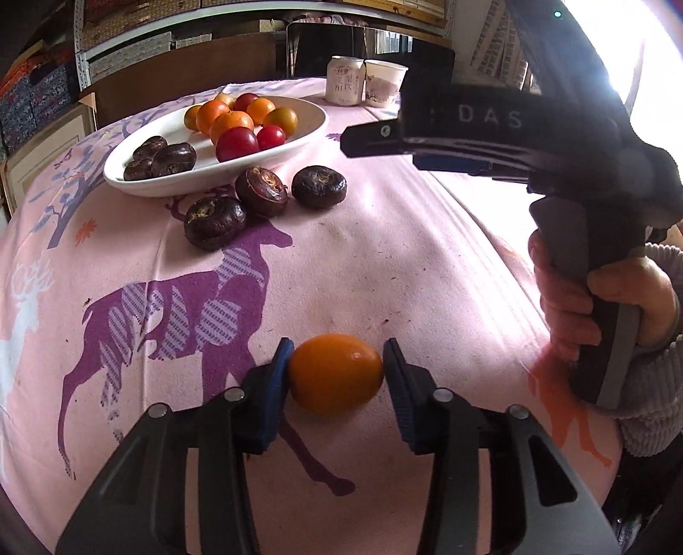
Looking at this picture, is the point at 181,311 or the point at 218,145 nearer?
the point at 181,311

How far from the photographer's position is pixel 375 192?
21.5cm

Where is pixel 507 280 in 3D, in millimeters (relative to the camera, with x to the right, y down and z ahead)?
(125, -1, 165)

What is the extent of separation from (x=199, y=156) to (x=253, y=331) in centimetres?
21.2

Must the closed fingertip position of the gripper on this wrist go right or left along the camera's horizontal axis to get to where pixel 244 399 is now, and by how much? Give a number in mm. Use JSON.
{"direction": "left", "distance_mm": 30}

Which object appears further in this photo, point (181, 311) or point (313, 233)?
point (313, 233)

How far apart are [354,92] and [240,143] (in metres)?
0.287

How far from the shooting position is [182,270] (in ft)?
0.491

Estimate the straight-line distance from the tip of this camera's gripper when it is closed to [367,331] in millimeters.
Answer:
20

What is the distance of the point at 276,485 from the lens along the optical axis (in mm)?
85

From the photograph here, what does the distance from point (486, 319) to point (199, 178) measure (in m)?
0.215

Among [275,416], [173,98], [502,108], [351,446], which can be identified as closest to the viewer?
[502,108]

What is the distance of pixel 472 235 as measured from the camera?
191mm

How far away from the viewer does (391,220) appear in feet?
0.640

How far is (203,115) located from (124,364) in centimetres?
27.2

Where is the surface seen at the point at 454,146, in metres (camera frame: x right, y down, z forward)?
(0.039, -0.045, 0.073)

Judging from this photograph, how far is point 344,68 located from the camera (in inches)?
12.51

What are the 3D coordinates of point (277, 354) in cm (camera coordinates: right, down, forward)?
(-2.6, 3.1, 10.6)

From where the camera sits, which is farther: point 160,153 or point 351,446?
point 160,153

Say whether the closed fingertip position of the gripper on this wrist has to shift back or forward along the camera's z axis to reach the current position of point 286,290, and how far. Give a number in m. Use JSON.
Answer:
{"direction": "forward", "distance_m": 0.019}

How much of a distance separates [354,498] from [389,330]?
89 millimetres

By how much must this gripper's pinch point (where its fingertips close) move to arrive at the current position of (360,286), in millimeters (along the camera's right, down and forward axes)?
(14, -32, 26)

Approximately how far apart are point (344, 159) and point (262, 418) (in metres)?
0.244

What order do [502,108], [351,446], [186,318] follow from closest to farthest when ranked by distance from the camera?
[502,108]
[351,446]
[186,318]

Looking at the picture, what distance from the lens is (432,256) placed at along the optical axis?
0.174 meters

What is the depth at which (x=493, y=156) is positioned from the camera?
0.072 meters

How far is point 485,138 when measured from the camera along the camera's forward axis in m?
0.062
